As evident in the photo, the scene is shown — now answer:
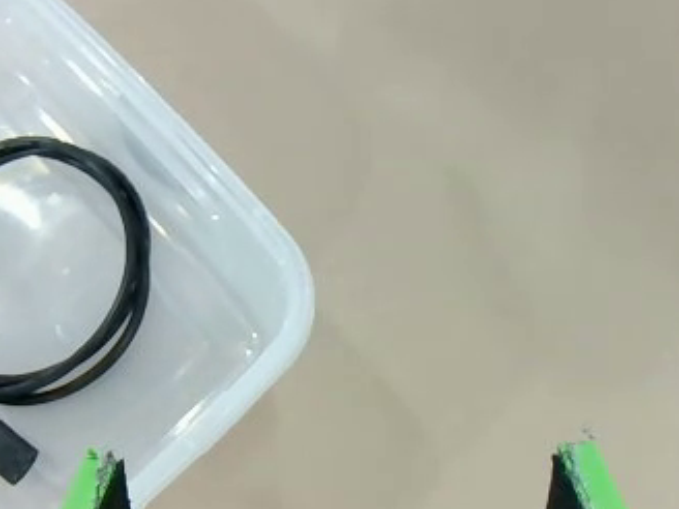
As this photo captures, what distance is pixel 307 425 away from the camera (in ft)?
1.29

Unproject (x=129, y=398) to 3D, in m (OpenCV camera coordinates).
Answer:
(-0.112, 0.076, 0.386)

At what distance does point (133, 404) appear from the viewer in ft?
1.26

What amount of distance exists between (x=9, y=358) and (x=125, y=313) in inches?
3.00

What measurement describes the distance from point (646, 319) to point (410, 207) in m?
0.16

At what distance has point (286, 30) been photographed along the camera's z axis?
475mm

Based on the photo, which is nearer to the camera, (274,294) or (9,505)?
(274,294)

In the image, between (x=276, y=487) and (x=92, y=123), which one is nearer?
(x=276, y=487)

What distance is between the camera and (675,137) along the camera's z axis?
0.47 meters

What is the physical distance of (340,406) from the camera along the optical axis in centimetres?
39.8

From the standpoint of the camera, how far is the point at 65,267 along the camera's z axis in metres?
0.40

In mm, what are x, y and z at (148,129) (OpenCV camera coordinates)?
(-86, -57, 330)

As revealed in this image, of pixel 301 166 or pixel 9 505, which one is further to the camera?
pixel 301 166

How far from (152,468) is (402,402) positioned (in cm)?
16.5

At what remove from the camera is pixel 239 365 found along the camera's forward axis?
1.301ft

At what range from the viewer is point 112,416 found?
382 mm

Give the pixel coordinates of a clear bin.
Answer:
[243,205]

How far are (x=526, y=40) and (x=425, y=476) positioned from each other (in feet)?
0.96
